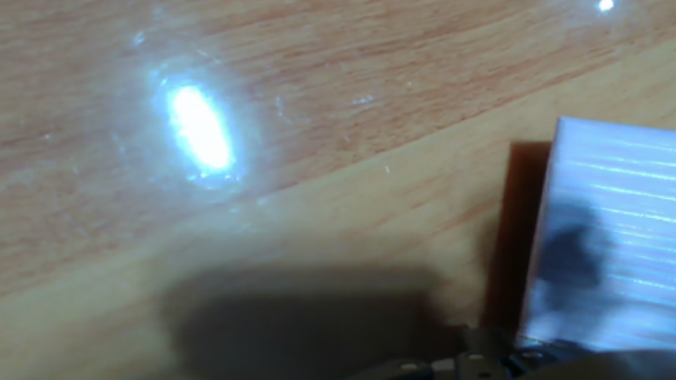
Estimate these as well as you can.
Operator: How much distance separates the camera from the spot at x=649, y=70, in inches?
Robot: 10.1
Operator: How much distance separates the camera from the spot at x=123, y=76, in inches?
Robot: 8.5
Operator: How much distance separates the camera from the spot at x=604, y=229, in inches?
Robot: 7.5
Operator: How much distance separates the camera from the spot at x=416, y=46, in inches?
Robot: 9.3
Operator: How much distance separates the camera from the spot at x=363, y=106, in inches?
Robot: 9.1
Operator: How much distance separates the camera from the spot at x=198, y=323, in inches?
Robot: 8.6
